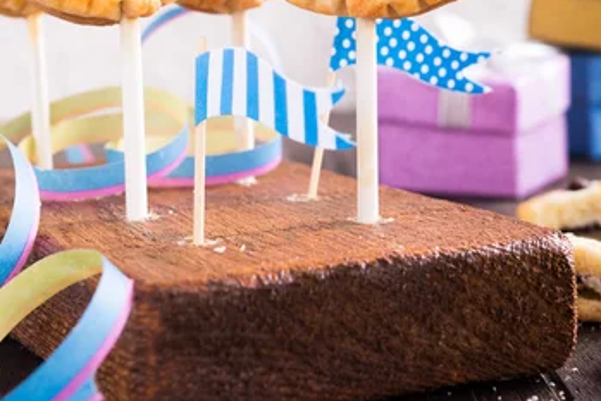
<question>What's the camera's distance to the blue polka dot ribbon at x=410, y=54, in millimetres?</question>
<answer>It's 552 mm away.</answer>
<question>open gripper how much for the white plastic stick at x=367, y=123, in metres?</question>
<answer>I'd say 0.005 m.</answer>
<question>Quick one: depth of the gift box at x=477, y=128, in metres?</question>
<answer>0.741 m from the camera.</answer>
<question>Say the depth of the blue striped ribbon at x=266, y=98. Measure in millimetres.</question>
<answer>511 mm from the camera.</answer>
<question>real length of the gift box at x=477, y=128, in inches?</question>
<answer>Maybe 2.8 in.</answer>
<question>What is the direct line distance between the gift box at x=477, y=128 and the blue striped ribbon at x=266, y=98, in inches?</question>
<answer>Approximately 9.6 in.</answer>
